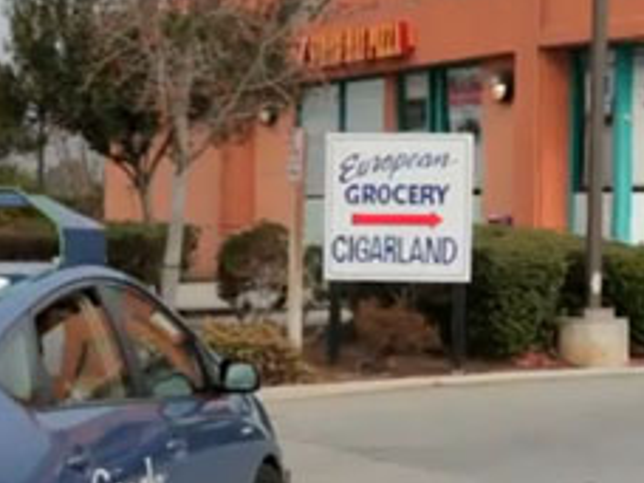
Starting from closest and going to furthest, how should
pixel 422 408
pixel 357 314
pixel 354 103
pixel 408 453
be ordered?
1. pixel 408 453
2. pixel 422 408
3. pixel 357 314
4. pixel 354 103

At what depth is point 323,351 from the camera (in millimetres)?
18337

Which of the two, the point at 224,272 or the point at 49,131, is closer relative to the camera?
the point at 224,272

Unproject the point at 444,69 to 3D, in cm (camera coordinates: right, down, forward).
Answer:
(185, -261, 2801)

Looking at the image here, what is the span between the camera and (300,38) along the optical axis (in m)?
23.3

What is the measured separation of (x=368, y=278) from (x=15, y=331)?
461 inches

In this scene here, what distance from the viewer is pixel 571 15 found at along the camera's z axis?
24.3 m

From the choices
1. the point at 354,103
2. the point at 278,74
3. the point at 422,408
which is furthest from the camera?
the point at 354,103

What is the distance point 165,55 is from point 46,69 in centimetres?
827

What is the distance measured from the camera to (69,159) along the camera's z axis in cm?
4624

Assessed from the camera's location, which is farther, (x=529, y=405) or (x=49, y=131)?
(x=49, y=131)

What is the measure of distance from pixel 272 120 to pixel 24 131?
833 cm

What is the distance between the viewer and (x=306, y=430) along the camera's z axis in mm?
13864

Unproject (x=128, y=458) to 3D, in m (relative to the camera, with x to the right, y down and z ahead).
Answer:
(-0.70, 0.78, 6.51)

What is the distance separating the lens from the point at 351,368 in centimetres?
1762

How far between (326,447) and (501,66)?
14.3m

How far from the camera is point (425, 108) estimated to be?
1128 inches

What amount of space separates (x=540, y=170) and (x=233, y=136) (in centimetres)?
475

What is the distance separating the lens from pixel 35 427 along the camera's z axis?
5.89 meters

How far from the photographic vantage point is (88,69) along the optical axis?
2412 centimetres

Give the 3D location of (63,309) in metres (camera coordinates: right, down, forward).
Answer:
(-0.95, 0.25, 6.62)

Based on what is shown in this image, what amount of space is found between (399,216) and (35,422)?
11.8 m

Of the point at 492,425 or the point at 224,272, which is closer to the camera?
the point at 492,425
